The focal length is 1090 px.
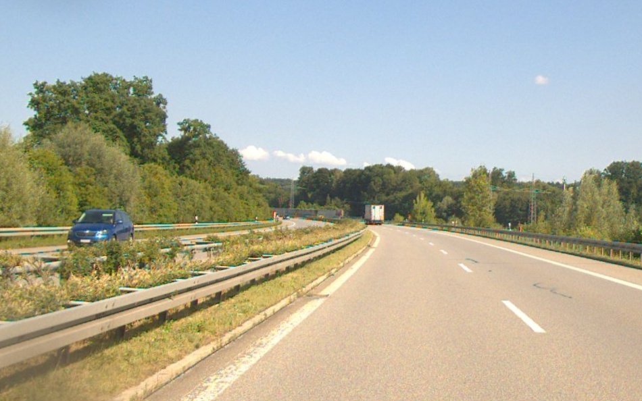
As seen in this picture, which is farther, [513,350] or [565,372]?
[513,350]

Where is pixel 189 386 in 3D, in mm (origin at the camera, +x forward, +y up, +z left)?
(10202, -1631, 1194)

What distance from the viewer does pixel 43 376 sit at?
9.49 m

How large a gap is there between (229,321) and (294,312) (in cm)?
339

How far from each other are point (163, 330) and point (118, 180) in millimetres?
62839

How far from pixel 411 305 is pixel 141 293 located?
9157 millimetres

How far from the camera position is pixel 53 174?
6221 cm

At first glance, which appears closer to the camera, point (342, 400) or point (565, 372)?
point (342, 400)

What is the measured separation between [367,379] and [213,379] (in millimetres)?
1477

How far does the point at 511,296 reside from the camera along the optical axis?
22.2 metres

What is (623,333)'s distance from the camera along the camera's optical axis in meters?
14.9

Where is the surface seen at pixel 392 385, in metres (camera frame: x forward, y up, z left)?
(10.22, -1.65, -0.67)

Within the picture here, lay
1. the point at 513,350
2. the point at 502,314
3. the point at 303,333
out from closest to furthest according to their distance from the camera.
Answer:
the point at 513,350
the point at 303,333
the point at 502,314

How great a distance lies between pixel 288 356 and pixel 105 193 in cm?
5870

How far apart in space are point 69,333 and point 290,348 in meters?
4.34

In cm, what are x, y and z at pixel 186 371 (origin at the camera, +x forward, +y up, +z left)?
(1105, -163, 132)

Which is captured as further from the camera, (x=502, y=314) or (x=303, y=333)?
(x=502, y=314)

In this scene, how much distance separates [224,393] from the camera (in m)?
9.76

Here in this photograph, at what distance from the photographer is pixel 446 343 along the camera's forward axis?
13.7 m

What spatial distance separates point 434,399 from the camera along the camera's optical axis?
9288mm

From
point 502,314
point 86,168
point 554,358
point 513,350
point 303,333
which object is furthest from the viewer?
point 86,168

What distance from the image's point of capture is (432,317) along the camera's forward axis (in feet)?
56.7

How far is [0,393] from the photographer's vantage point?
28.0 ft
